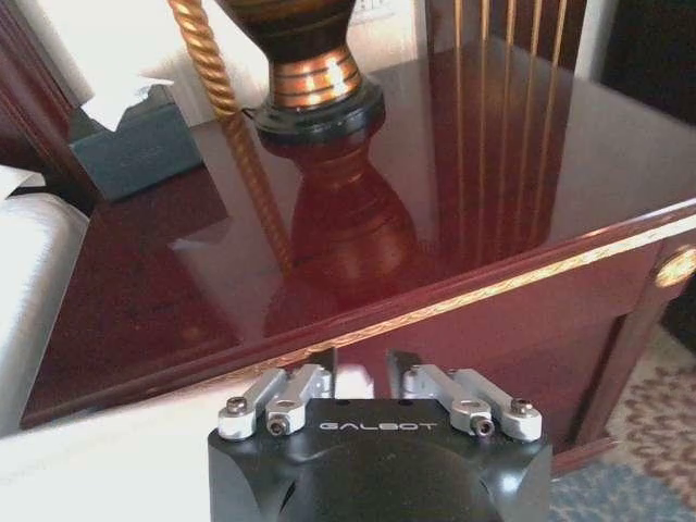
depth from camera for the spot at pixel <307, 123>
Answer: Its depth is about 496 mm.
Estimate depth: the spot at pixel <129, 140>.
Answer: Depth: 503 mm.
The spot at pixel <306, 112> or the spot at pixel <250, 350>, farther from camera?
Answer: The spot at pixel <306, 112> is farther.
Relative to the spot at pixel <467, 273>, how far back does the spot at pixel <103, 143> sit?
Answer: I'd say 153 mm.
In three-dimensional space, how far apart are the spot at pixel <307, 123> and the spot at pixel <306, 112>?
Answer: Somewhere around 15 mm.
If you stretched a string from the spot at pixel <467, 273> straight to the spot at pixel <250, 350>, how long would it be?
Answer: It's about 182 mm.
